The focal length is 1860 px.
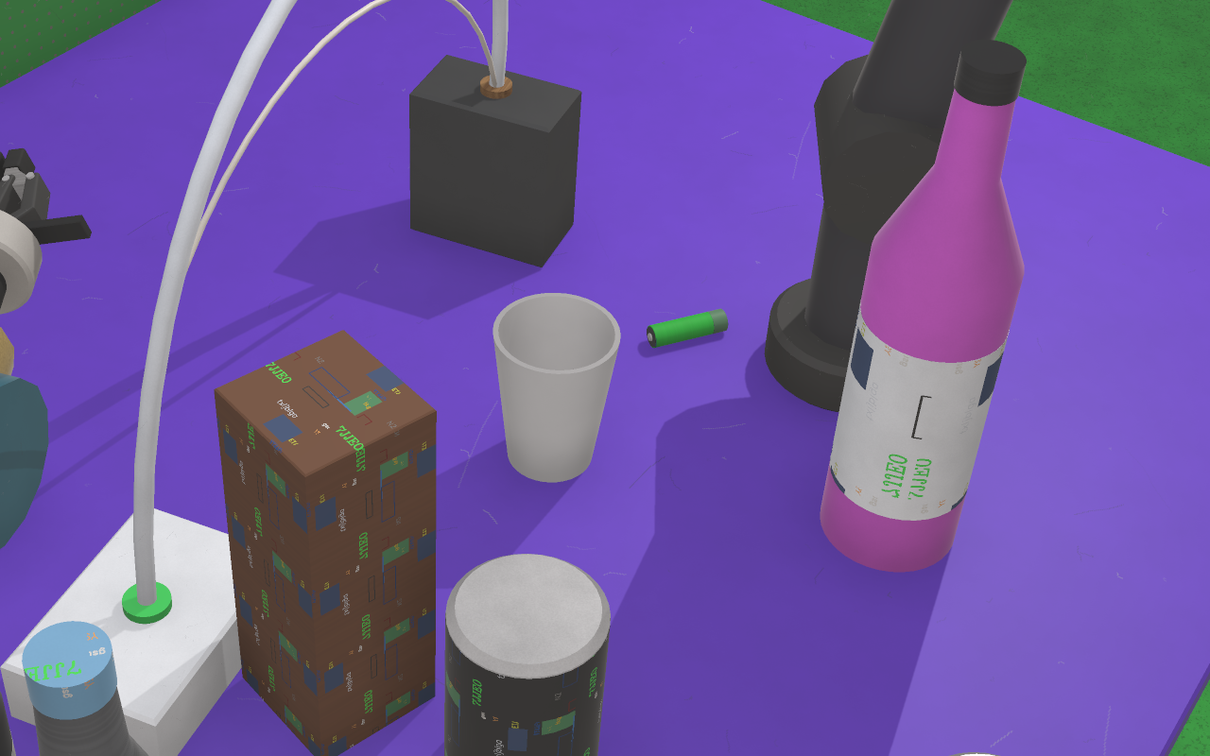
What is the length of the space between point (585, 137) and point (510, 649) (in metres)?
0.59

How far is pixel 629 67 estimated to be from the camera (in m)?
1.40

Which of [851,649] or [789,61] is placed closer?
[851,649]

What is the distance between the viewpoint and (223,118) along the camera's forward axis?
81.8 cm

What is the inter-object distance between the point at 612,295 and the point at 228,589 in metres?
0.36

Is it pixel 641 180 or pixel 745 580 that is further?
pixel 641 180

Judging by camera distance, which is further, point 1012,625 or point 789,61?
point 789,61

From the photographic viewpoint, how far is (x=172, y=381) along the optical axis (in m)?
1.09

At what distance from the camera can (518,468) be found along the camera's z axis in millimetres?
1052

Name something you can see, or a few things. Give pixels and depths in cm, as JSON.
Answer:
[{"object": "can", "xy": [525, 660], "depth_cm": 80.7}, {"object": "battery", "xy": [686, 328], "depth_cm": 114.3}]

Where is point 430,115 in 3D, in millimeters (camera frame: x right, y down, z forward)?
(-109, -164, 1157)

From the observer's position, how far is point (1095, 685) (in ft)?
3.15

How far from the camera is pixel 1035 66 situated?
8.714ft

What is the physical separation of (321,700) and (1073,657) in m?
0.39

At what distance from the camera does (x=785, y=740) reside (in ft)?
3.02

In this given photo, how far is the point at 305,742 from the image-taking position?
0.90 m

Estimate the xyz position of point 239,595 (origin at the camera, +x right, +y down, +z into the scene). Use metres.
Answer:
(-0.174, 0.104, 0.884)

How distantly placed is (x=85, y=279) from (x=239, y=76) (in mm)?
384
